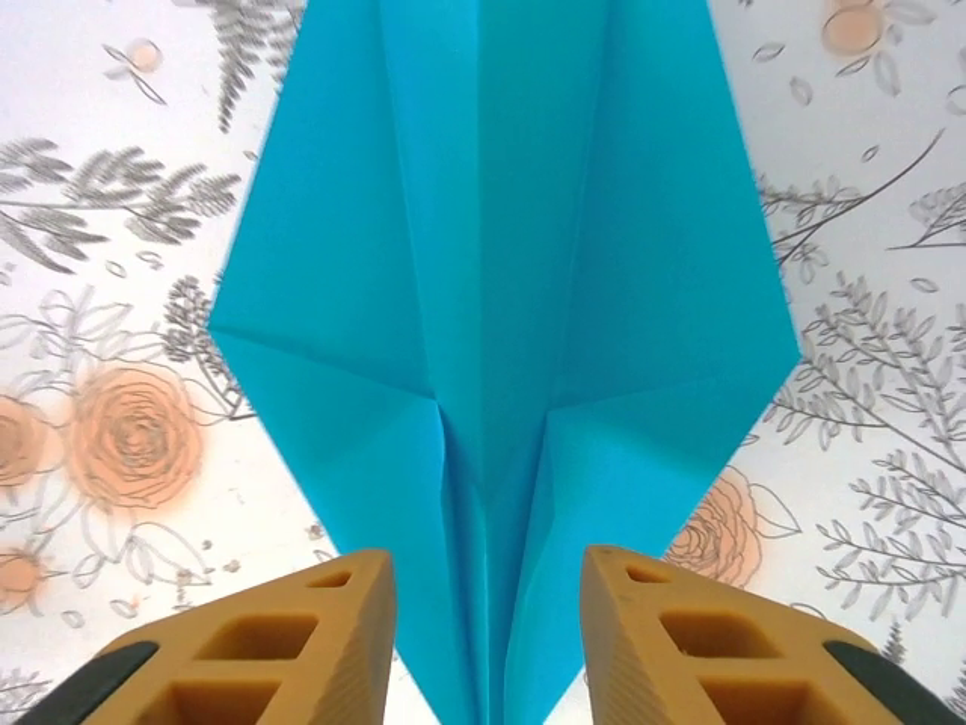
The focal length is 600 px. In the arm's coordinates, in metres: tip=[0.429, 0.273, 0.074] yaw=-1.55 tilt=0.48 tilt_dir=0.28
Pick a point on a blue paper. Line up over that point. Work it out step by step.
Blue paper: at (501, 325)
Going straight down, the gripper lands at: (509, 517)
Error right in the picture ≈ -0.001 m
Error up in the picture ≈ 0.042 m
Picture right, in the arm's axes = (cos(yaw), sin(yaw)) = (cos(-1.55), sin(-1.55)) = (0.021, -1.000)
Picture up, in the arm's axes = (-sin(yaw), cos(yaw)) = (1.000, 0.021)
Move = error right × picture right + error up × picture up = -0.001 × (0.021, -1.000) + 0.042 × (1.000, 0.021) = (0.042, 0.002) m
Goal = tip + move = (0.429, 0.273) + (0.042, 0.002) = (0.471, 0.275) m
Distance to move = √(0.042² + 0.002²) = 0.042 m
Lined up before moving (within 0.02 m)? 0.042 ≥ 0.02, so no
